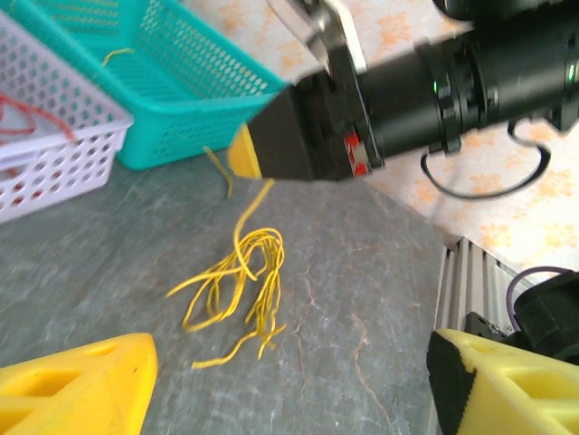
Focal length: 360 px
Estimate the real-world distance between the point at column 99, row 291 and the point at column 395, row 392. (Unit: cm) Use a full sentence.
In the real scene, the point at column 99, row 291 and the point at column 395, row 392 are separated by 27.5 centimeters, point to point.

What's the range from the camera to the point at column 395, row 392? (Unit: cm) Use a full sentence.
The point at column 395, row 392 is at a depth of 33.1 centimeters.

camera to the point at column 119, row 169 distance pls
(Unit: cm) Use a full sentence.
The camera sees the point at column 119, row 169 at a depth of 37.9 centimeters.

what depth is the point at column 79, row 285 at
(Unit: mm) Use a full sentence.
The point at column 79, row 285 is at a depth of 270 millimeters.

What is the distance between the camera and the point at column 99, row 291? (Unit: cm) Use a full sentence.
The depth of the point at column 99, row 291 is 27.3 centimeters.

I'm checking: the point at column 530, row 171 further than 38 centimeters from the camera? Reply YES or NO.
YES.

